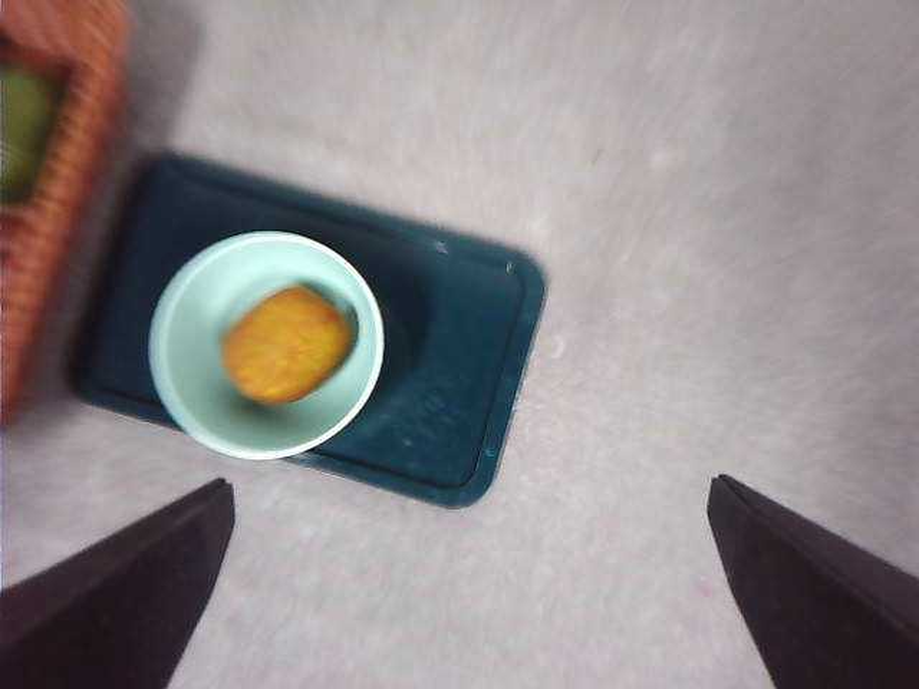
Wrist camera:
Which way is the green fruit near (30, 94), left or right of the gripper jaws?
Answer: left
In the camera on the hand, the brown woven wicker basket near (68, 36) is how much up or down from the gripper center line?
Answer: up by 103 mm
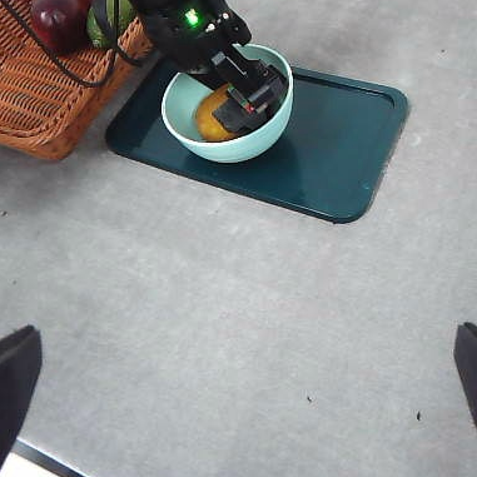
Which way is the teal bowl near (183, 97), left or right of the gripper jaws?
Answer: left
